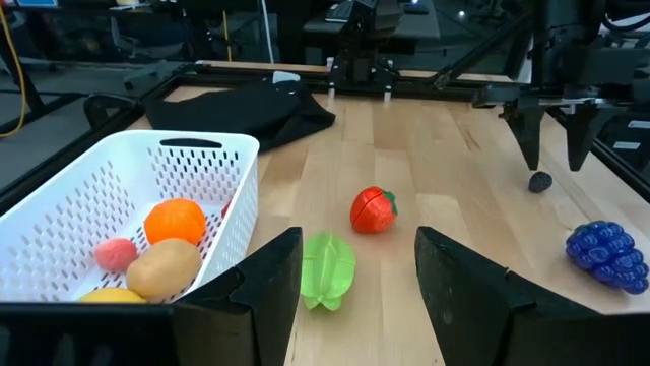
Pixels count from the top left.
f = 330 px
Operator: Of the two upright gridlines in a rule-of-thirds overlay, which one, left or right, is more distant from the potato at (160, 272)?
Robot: Right.
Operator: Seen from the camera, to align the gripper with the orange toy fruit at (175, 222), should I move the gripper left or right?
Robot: Left.
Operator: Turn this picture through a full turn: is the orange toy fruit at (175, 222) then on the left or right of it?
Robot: Left.
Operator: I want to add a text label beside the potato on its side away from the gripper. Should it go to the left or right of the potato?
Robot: Left.
